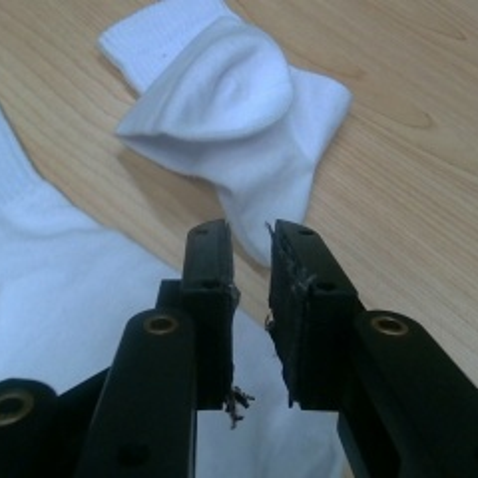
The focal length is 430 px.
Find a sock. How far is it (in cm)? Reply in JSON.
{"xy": [234, 116], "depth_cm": 17.1}
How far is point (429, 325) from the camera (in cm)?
17.1
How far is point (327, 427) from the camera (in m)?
0.155
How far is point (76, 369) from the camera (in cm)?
15.7
